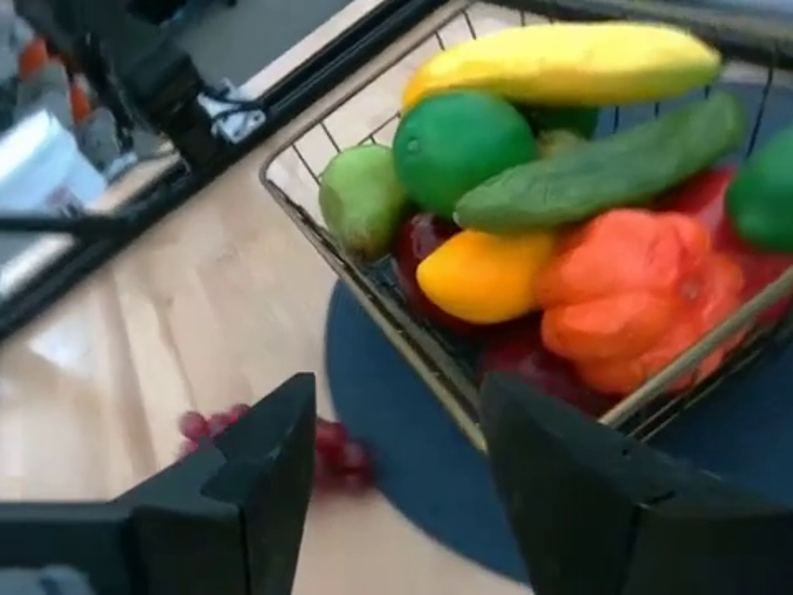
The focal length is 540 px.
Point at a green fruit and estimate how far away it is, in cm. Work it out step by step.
Position in the image: (463, 134)
Endpoints: (401, 182), (511, 106)
Span in pixels = √((511 − 401)² + (182 − 106)²) = 134 px
Real span ≈ 6.8 cm
Distance = focal length × real span ÷ span in pixels = 540 × 6.8 ÷ 134 = 27.4 cm
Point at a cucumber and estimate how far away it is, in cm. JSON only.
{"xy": [613, 172], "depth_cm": 23.1}
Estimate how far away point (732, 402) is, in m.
0.27
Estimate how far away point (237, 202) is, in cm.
60.2
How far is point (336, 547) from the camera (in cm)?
31.6
